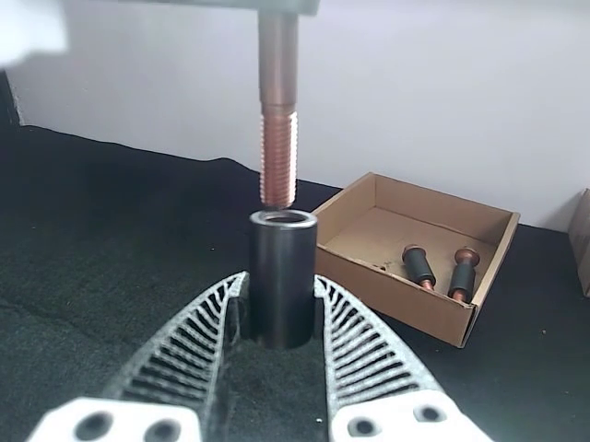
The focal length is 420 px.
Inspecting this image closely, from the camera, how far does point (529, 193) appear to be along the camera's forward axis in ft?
1.410

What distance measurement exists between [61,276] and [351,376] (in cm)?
34.0

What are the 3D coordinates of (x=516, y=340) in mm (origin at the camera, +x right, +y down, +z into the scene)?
(162, 90, 302)

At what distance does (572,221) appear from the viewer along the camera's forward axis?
1.378 feet

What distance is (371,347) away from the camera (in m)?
0.097

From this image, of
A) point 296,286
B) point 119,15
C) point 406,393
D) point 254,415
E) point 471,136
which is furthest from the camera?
point 119,15

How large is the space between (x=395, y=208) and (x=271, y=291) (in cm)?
36.3

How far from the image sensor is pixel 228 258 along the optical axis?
381 millimetres

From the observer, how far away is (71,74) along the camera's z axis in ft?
1.941

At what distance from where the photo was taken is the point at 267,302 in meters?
0.117

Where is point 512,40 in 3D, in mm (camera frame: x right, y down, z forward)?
(199, -157, 378)

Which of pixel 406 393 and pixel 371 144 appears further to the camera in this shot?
pixel 371 144

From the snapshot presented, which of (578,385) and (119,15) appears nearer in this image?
(578,385)

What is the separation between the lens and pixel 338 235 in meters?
0.417

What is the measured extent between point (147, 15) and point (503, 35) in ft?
1.283

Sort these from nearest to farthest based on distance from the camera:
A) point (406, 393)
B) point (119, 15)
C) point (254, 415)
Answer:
point (406, 393) → point (254, 415) → point (119, 15)

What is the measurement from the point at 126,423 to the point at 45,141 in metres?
0.679

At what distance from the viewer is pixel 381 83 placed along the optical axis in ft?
1.435

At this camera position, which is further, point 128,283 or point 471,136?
point 471,136

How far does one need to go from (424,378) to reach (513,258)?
35.3 centimetres

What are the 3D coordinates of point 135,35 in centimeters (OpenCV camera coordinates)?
(-19.2, -22.3, 52.2)

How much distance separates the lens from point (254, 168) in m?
0.544

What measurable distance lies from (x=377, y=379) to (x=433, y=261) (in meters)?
0.311
